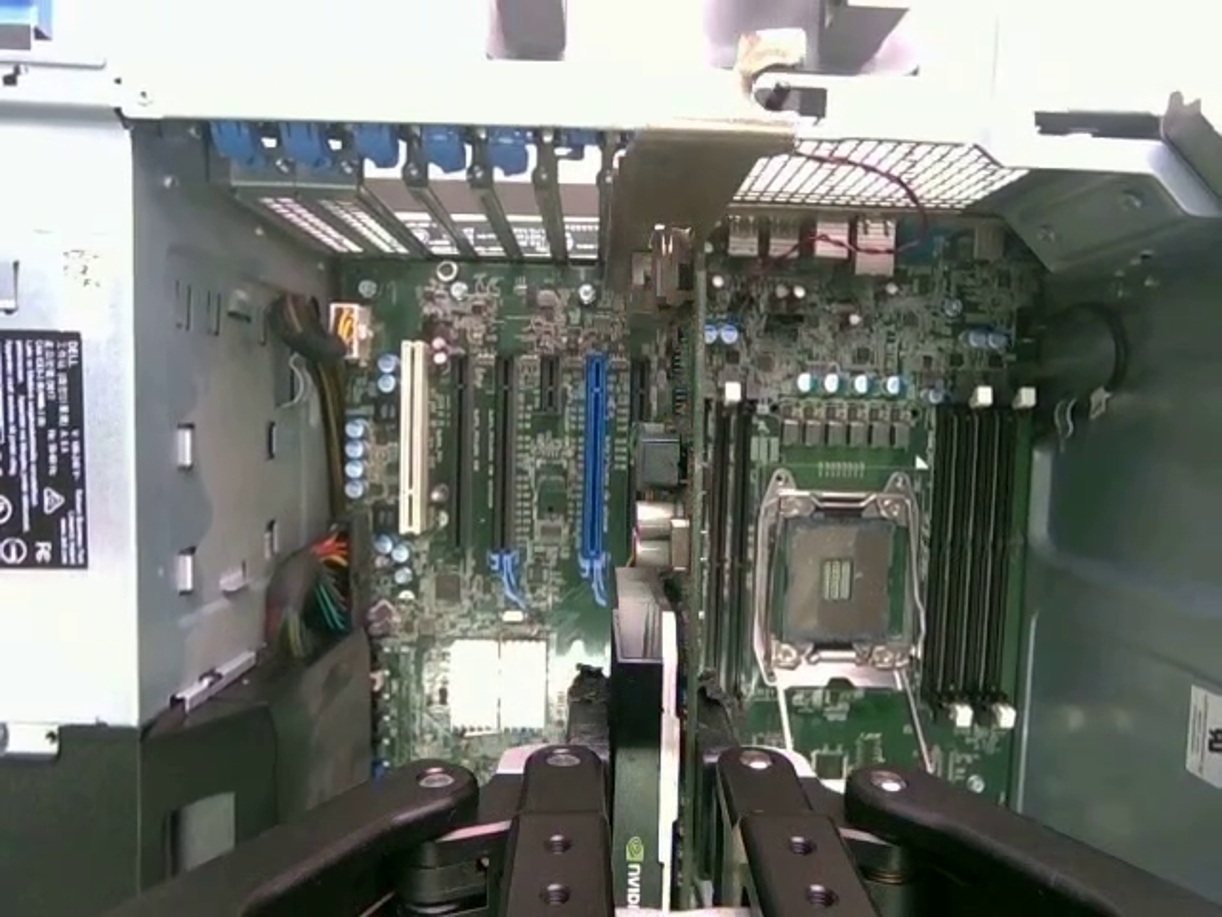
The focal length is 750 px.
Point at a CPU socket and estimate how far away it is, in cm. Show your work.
Pixel: (837, 600)
Edges: (835, 680), (841, 491)
Span in pixels = √((841 - 835)² + (680 - 491)²) = 189 px
Actual span ≈ 8.7 cm
Distance from the camera = focal length · actual span / span in pixels = 750 · 8.7 / 189 = 34.5 cm
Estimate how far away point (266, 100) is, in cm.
19.0
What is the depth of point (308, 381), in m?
0.304
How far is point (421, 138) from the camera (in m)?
0.230
